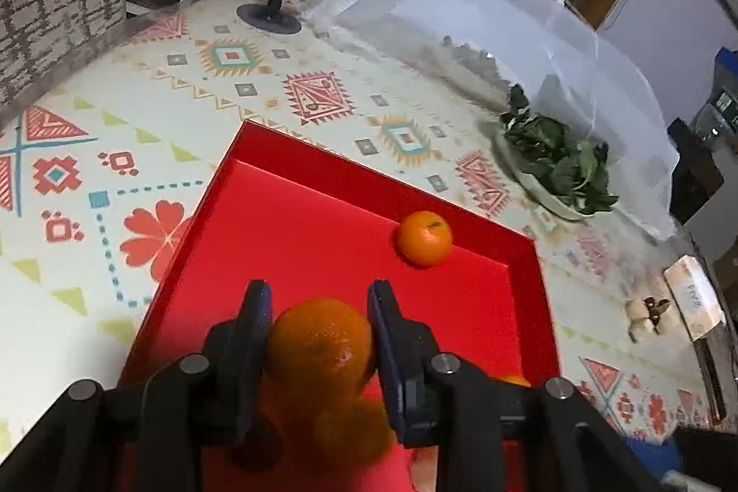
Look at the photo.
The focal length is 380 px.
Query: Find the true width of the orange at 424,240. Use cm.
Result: roughly 3.7cm
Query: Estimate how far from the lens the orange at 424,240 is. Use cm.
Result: 22.8cm, roughly.
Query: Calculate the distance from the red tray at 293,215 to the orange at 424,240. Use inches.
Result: Around 3.2in, point to point.
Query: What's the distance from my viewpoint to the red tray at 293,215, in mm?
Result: Looks like 235mm.
